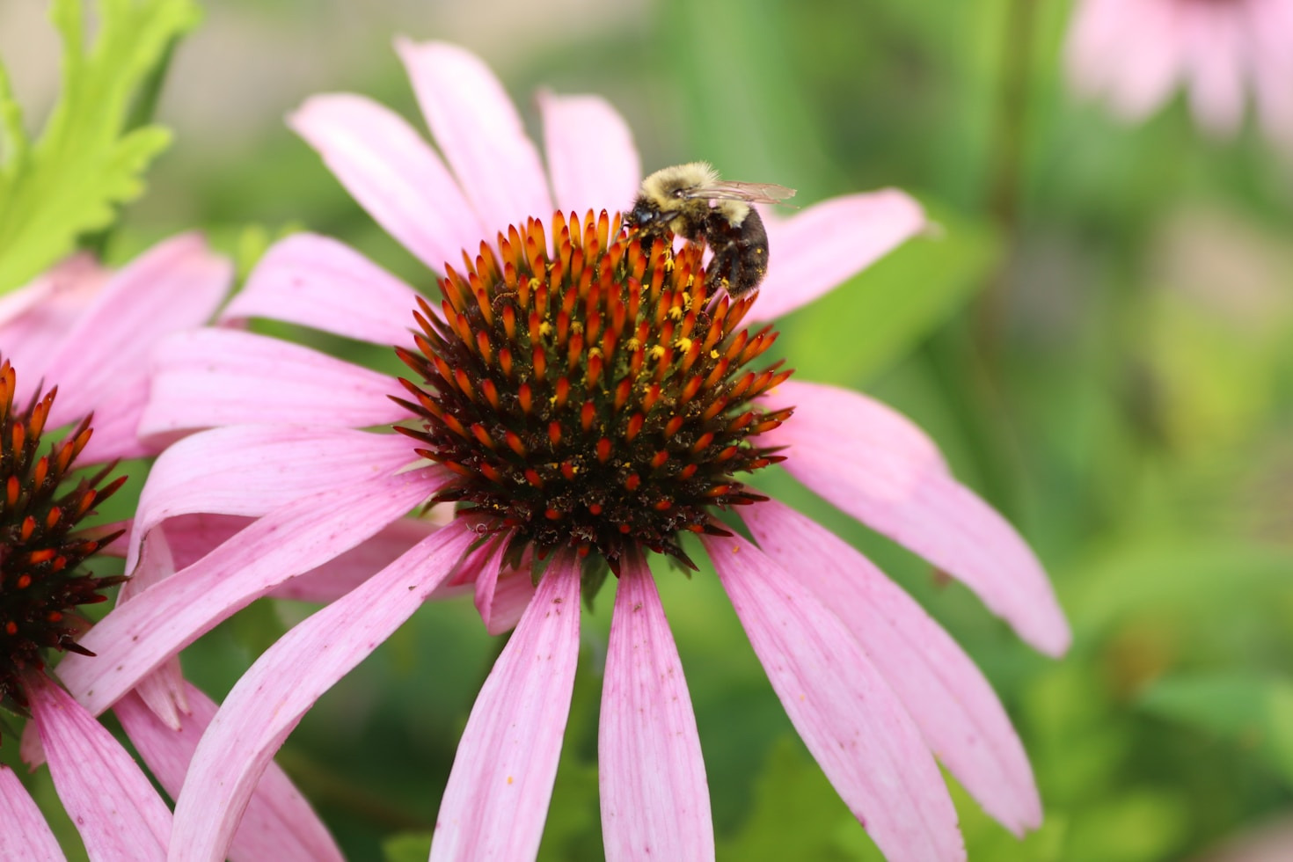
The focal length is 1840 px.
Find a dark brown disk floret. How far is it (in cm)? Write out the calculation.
Pixel: (590, 390)
Opposite edges: (415, 317), (776, 456)
Size in the image = √((776 − 415)² + (456 − 317)²) = 387 px
True size ≈ 3.5 cm
Depth = focal length × true size / size in the image = 1840 × 3.5 / 387 = 16.6 cm
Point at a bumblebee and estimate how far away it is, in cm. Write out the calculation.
Pixel: (710, 219)
Opposite edges: (643, 179), (767, 252)
Size in the image = √((767 − 643)² + (252 − 179)²) = 144 px
True size ≈ 1.4 cm
Depth = focal length × true size / size in the image = 1840 × 1.4 / 144 = 17.9 cm
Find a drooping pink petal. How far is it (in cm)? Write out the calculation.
Pixel: (237, 580)
Opposite edges: (66, 682), (434, 468)
Size in the image = √((434 − 66)² + (682 − 468)²) = 426 px
True size ≈ 3.5 cm
Depth = focal length × true size / size in the image = 1840 × 3.5 / 426 = 15.1 cm
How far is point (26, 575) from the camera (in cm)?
15.4
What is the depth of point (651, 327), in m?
0.170
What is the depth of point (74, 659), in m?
0.155
